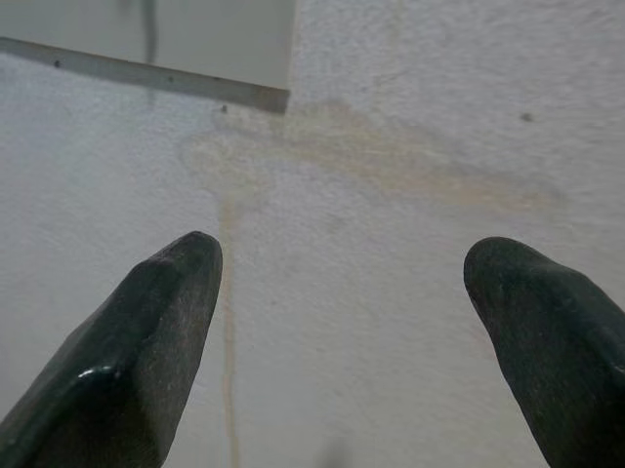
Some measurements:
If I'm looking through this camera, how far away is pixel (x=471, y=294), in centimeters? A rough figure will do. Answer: 10cm
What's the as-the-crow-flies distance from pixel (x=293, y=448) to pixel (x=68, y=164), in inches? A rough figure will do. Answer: 9in
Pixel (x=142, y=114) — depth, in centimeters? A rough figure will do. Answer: 20cm
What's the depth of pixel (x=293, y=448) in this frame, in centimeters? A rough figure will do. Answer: 25cm
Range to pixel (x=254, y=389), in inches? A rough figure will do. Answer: 10in
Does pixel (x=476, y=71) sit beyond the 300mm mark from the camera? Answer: Nope
